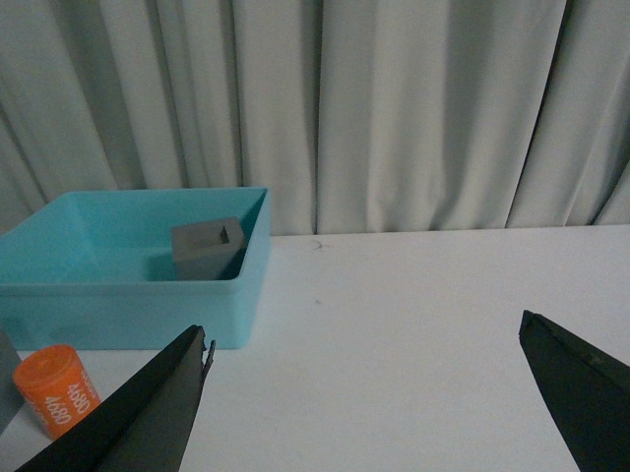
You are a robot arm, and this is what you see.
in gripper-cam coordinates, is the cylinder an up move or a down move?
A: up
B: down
B

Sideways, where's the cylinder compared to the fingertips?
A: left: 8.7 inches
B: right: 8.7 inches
A

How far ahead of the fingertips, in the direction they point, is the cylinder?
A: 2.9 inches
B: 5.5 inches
B

